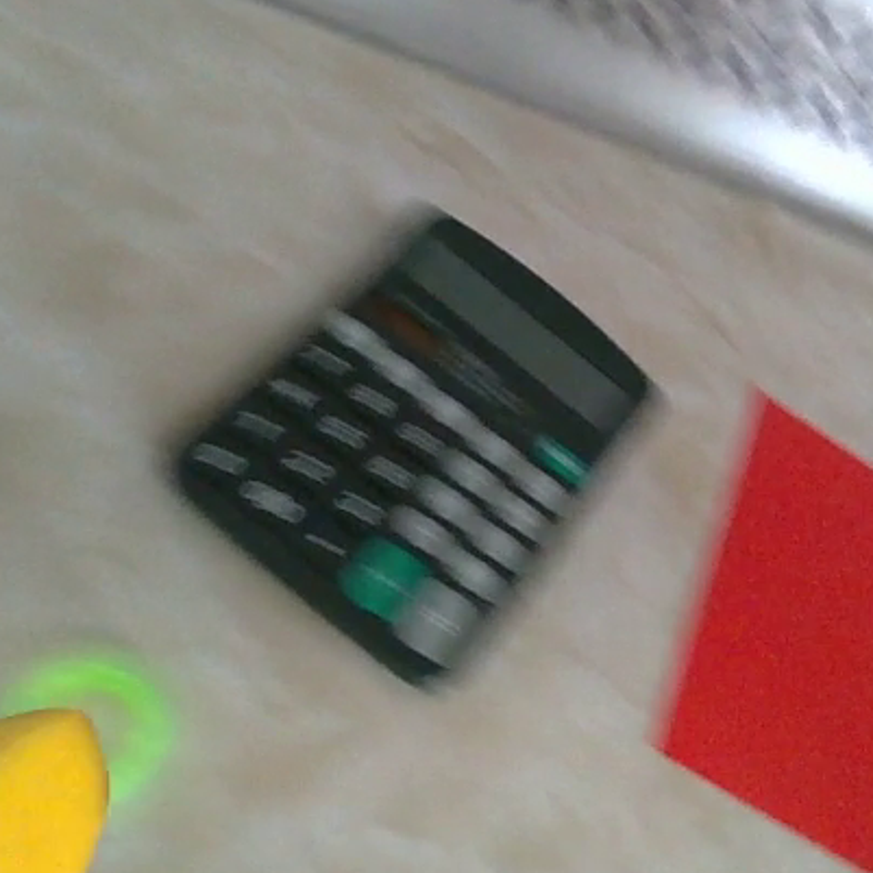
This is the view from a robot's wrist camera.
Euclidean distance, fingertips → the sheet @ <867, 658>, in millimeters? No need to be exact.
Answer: 312
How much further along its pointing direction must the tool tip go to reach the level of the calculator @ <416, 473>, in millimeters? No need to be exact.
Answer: 190
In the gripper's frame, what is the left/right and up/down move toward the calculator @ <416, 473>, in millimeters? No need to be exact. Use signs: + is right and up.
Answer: [-39, -65]
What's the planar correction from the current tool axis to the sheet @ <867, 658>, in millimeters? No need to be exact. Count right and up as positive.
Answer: [144, -169]
